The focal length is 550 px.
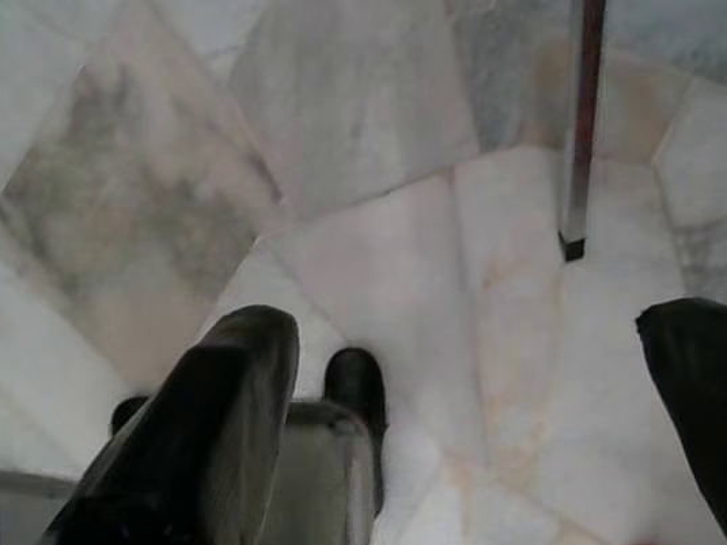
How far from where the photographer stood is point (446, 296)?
24.67 inches

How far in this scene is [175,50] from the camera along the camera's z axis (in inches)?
26.61

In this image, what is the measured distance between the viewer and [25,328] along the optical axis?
0.680 metres

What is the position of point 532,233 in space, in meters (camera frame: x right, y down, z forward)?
(0.194, -0.045, 0.619)

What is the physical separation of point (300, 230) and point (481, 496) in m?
0.367

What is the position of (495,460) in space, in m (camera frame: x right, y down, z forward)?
(0.149, 0.211, 0.612)

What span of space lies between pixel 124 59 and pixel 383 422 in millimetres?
539

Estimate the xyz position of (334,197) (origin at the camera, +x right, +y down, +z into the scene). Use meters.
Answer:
(-0.032, -0.087, 0.645)

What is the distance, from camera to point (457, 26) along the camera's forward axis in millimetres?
637

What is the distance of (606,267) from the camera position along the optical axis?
0.609m

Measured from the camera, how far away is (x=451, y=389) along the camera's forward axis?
2.037 feet

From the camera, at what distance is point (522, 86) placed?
626 mm

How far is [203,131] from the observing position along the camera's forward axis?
66.7cm

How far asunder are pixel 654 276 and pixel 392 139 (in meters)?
0.339

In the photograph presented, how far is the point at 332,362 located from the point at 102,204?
1.113 feet

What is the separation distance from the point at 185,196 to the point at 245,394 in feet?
2.080

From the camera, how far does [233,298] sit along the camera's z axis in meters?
0.652

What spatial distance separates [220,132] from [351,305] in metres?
0.260
